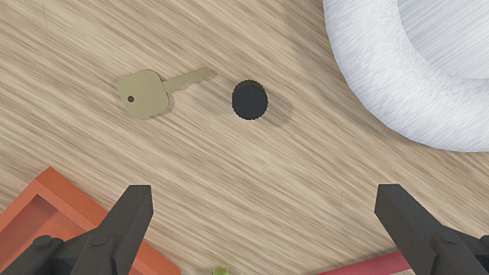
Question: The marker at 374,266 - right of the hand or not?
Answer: Yes.

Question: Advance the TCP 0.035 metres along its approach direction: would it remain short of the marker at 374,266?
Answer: Yes.

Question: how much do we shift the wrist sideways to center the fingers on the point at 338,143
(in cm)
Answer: Right by 5.6 centimetres.

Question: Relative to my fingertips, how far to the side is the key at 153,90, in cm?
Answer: Left by 6.2 centimetres.

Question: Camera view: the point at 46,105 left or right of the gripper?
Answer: Left.

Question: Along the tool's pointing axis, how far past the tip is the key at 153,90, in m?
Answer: 0.095 metres.

